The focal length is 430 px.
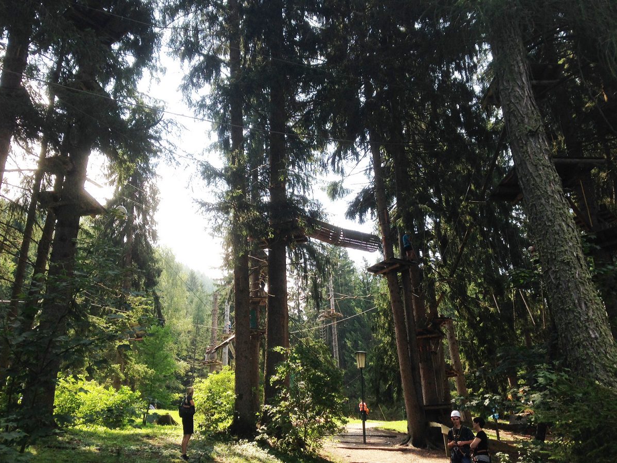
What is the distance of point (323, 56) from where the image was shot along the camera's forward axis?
1437 cm

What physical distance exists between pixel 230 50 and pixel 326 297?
2112cm

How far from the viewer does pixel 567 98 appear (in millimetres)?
10163

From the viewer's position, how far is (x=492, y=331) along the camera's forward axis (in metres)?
14.0

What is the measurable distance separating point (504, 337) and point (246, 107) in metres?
11.5

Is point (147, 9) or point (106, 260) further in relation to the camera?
point (147, 9)

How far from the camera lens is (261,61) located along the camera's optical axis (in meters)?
14.8

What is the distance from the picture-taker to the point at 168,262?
25637 millimetres

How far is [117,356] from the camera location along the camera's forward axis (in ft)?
62.7

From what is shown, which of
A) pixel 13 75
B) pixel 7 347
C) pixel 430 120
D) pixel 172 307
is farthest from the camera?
pixel 172 307

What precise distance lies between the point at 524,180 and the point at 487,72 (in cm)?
315

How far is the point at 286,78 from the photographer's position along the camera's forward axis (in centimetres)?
1360

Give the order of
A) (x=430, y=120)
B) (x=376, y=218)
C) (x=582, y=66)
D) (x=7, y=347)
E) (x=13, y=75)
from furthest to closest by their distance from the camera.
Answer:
(x=376, y=218), (x=430, y=120), (x=582, y=66), (x=13, y=75), (x=7, y=347)

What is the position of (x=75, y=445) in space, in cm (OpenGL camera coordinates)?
(-397, -365, -741)

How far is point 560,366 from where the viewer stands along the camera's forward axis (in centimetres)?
607

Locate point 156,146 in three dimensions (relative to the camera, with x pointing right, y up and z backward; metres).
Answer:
(-3.34, 1.86, -9.50)

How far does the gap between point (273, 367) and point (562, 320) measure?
8.04m

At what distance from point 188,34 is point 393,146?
7.80 meters

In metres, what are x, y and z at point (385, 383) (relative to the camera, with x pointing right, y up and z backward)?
(2.99, -5.85, -16.45)

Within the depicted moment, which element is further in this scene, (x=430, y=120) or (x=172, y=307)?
(x=172, y=307)

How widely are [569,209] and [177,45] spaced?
12.6 meters

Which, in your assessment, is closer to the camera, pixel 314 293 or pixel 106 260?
pixel 106 260

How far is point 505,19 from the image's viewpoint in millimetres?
7701
